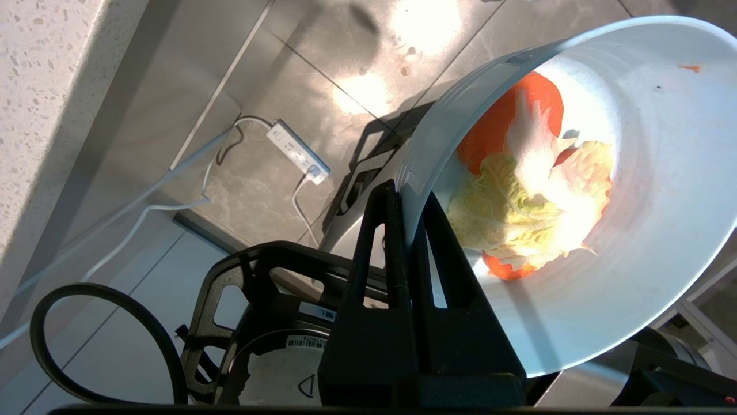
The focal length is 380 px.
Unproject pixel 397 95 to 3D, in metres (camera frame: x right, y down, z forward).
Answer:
(0.075, -0.314, 1.013)

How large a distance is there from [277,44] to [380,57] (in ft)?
0.912

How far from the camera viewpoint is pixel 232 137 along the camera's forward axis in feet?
3.574

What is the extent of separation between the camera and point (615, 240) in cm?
21.4

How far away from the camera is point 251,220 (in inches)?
48.01

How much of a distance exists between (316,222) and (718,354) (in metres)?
1.191

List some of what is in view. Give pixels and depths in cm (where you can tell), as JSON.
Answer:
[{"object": "dish", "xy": [650, 230], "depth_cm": 20.2}, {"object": "scraps", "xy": [535, 196]}]

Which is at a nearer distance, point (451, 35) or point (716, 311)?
point (451, 35)

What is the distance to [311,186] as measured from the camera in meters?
1.155

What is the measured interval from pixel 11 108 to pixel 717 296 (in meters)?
1.585

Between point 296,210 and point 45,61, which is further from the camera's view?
point 296,210

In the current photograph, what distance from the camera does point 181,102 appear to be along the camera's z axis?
494mm

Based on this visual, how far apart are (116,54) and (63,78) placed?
32mm

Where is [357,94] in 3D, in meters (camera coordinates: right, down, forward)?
(-0.033, -0.320, 1.017)

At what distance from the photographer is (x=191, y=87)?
486 mm

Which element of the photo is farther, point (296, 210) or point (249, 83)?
point (296, 210)

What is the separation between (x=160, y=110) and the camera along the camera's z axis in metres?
0.442

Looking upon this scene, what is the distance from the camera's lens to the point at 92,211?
1.469ft
